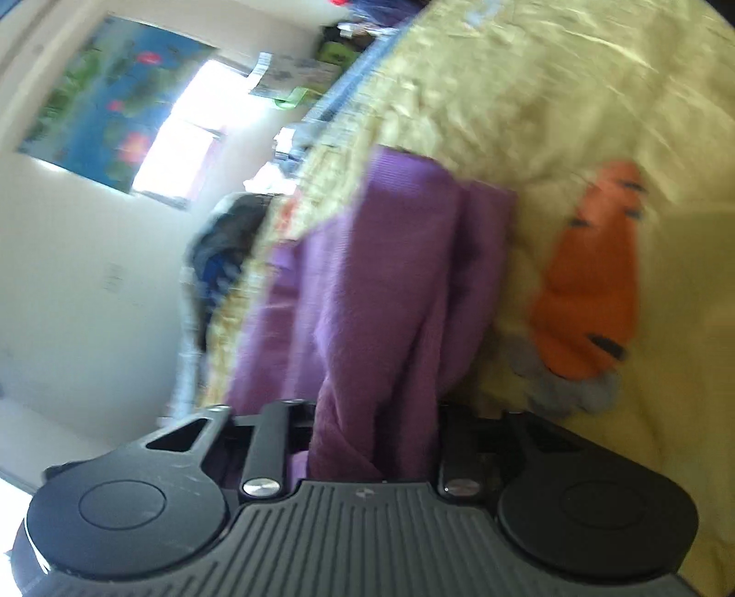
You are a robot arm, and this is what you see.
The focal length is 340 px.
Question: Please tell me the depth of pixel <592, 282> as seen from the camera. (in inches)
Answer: Estimated at 4.0 inches.

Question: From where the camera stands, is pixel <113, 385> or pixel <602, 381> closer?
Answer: Pixel <602, 381> is closer to the camera.

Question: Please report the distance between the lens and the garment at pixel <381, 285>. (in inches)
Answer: Depth: 4.0 inches.

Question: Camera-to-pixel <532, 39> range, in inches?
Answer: Depth: 6.3 inches.

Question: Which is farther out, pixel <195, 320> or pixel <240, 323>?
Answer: I'd go with pixel <195, 320>.

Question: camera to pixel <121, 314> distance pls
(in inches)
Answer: I'd say 72.3 inches.

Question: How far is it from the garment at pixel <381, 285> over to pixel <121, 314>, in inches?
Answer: Looks like 92.6 inches.

